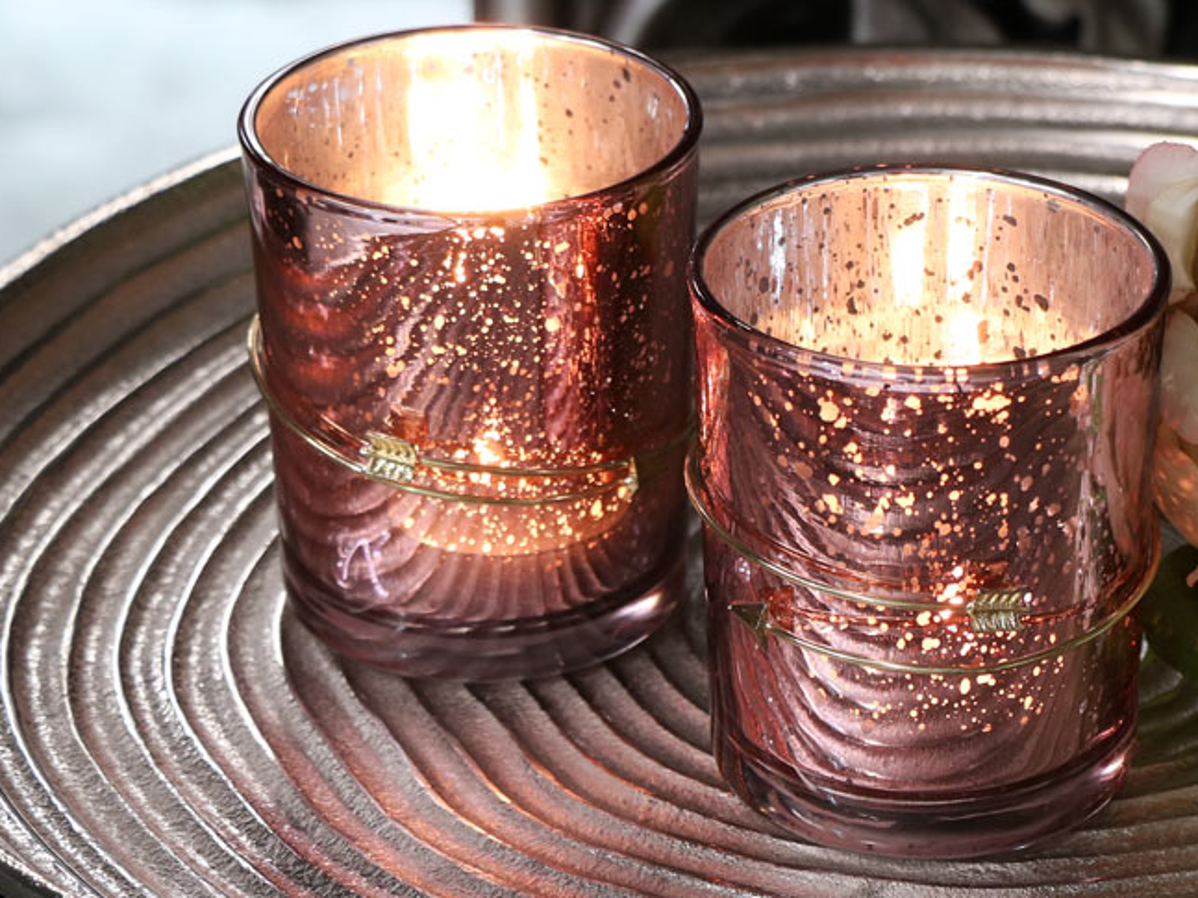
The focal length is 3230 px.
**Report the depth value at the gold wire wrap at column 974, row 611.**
479 mm

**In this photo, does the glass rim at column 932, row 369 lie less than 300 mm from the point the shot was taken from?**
No

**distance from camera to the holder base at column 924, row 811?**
492 mm

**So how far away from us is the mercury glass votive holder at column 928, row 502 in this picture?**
474 mm

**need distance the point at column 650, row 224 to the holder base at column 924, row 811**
103 mm

